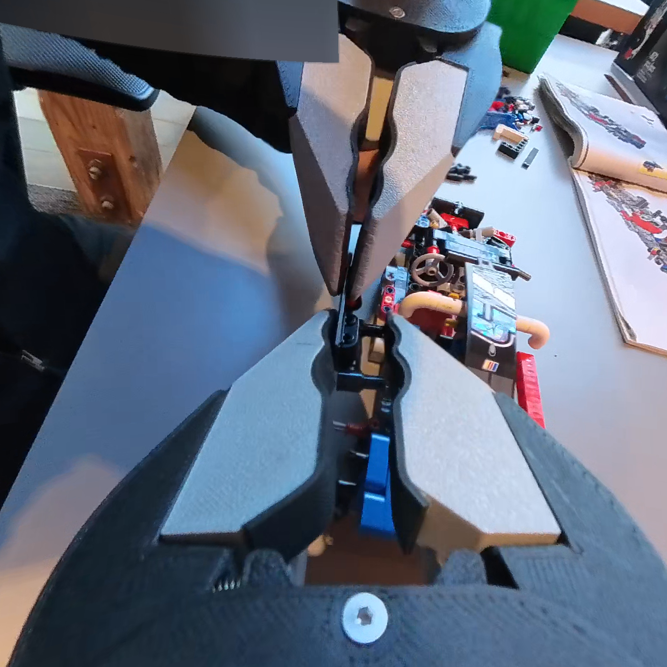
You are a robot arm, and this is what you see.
- I'd like to know how much farther pixel (x=537, y=142) is than pixel (x=338, y=189) from where the camera is. Give it in centimeters. Reply in plain English.
- 32.2 cm, approximately.
- Please report how much more distance separates the camera from pixel (x=79, y=121) than from pixel (x=586, y=592). Give it in centimeters. Reply in plain English.
- Just about 96.0 cm.
- Could you check if pixel (x=290, y=412) is closer to the camera than 11 cm? True or false?
- True
